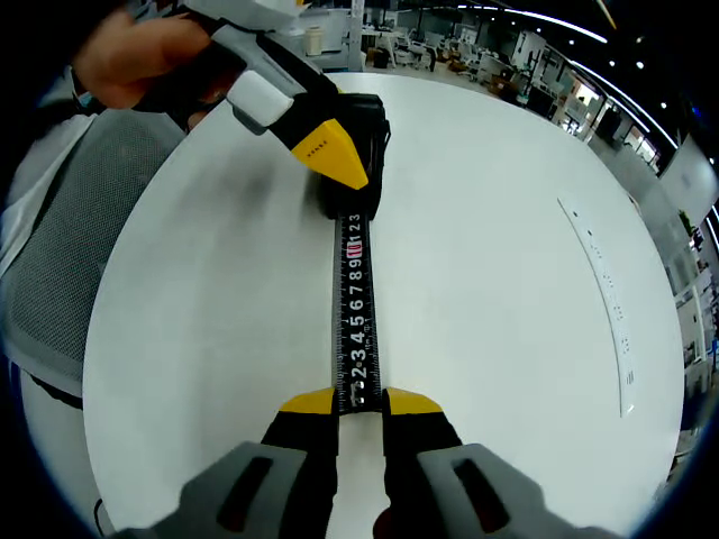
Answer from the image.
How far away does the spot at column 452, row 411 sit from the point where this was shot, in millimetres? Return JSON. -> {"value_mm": 123}
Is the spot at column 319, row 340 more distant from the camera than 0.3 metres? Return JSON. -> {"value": false}
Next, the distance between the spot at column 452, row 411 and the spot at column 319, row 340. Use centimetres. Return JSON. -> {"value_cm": 9}
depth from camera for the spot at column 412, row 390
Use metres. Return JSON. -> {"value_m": 0.13}
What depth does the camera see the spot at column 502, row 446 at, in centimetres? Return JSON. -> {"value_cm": 11}
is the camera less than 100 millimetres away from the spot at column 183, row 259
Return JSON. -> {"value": false}
